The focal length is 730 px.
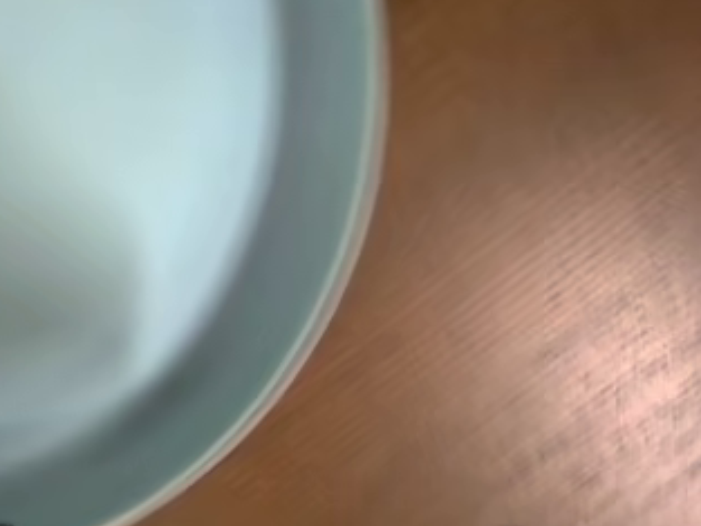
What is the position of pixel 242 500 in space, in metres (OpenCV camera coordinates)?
(-0.025, 0.055, 0.164)

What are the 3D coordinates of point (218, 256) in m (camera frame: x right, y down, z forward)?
(-0.029, -0.001, 0.158)

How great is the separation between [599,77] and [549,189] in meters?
0.026

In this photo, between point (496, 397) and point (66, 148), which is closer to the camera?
point (66, 148)

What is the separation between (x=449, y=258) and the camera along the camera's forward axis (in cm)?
16.7

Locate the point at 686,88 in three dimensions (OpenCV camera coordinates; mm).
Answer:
(74, -38, 174)

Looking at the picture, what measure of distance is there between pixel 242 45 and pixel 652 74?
9.1cm

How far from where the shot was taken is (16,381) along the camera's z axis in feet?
0.500

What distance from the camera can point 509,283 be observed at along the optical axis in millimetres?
171

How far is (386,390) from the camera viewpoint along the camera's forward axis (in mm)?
168

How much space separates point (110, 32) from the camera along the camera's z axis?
0.147 meters

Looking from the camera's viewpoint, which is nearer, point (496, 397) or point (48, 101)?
point (48, 101)

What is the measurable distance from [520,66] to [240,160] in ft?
0.209

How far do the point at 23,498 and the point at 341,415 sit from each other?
0.074 metres

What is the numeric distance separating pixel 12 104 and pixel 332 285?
7.8 cm

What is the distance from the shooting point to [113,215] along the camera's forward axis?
15.2 cm

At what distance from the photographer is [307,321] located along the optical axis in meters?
0.161

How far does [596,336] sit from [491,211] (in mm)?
40

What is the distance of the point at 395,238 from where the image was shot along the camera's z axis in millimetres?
164

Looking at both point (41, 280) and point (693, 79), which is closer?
point (41, 280)

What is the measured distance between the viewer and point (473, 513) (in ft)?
0.584
